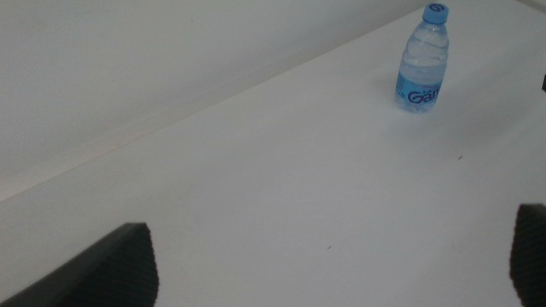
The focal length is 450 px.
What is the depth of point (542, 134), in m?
0.64
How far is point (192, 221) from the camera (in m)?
0.55
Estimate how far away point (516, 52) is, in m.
0.78
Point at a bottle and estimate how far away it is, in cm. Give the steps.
Location: (423, 60)
Opposite edges: (411, 111), (439, 3)
Span in pixels = sqrt((439 - 411)^2 + (111 - 3)^2) = 112 px
Actual span ≈ 15.5 cm
Depth = focal length * actual span / span in pixels = 450 * 15.5 / 112 = 62.3 cm
